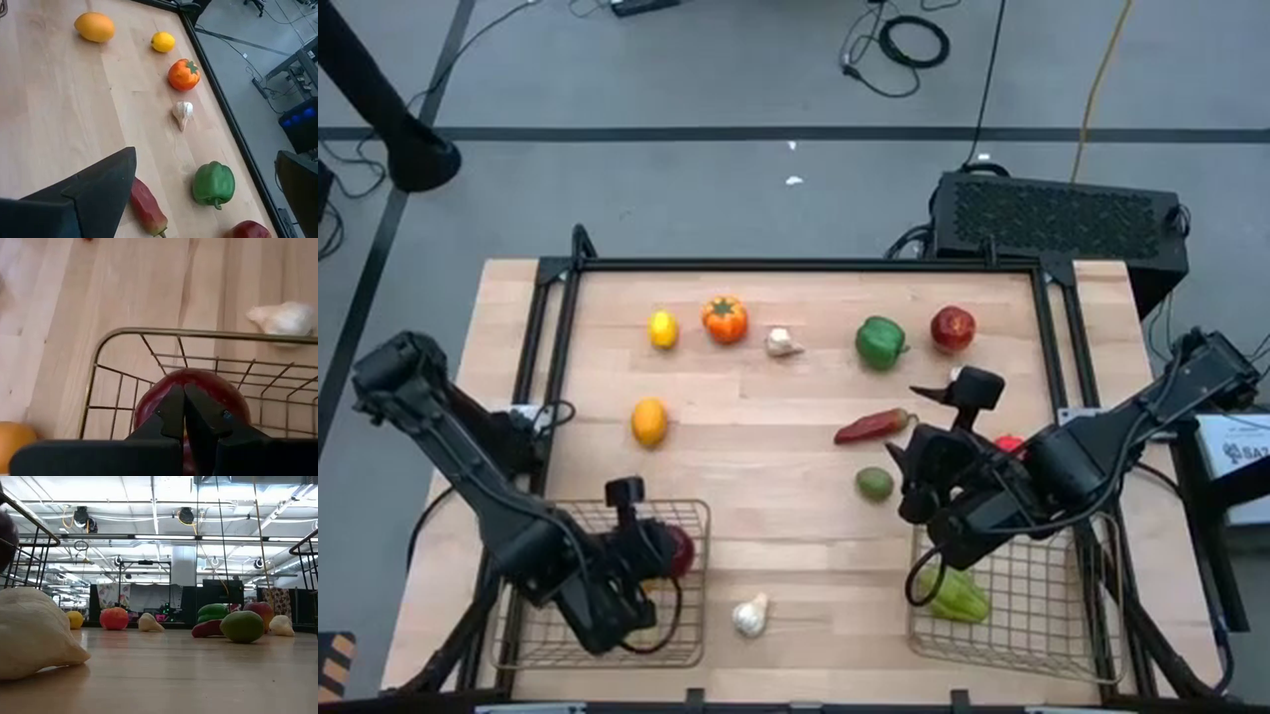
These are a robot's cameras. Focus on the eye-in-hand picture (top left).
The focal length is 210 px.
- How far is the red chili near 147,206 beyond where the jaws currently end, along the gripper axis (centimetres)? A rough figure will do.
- The red chili near 147,206 is 17 centimetres ahead.
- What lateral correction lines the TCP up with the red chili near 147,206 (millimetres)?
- Close to 78 millimetres left.
